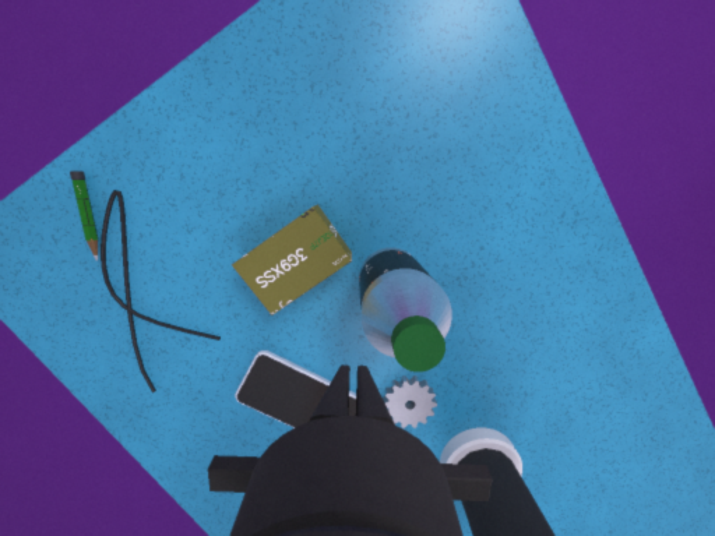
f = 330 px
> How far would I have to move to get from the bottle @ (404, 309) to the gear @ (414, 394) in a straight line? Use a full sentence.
distance from the bottle @ (404, 309) to the gear @ (414, 394) is roughly 19.0 centimetres
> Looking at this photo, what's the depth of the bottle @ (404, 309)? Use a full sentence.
Measured from the camera, the bottle @ (404, 309) is 20.7 centimetres away.
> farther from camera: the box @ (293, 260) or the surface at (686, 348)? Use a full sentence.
Between the box @ (293, 260) and the surface at (686, 348), the one lying at greater depth is the surface at (686, 348).
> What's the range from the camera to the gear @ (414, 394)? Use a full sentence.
Seen from the camera, the gear @ (414, 394) lies at a depth of 35.8 centimetres.
